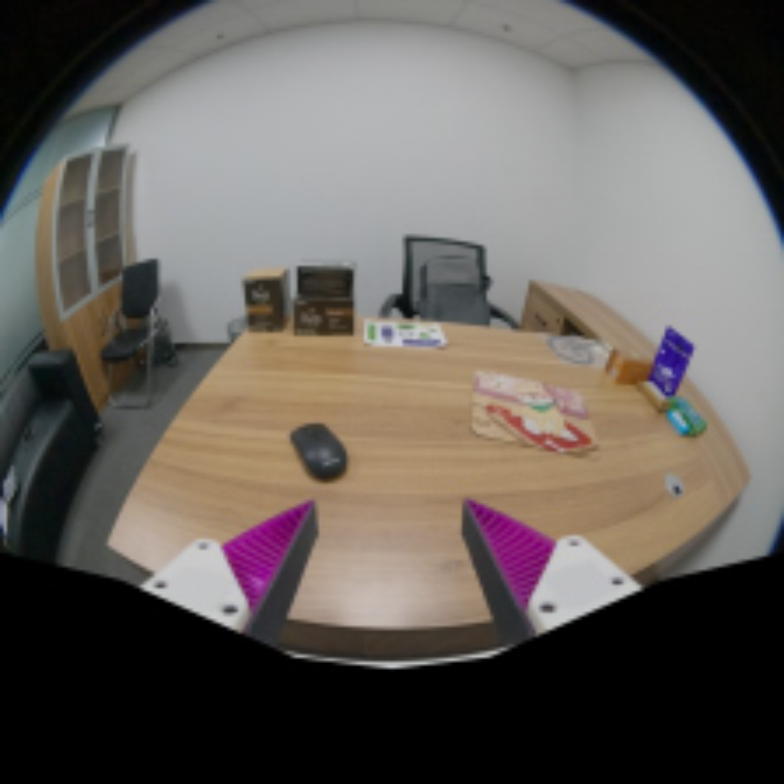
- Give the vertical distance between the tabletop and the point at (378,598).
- Its height is 0.0 cm.
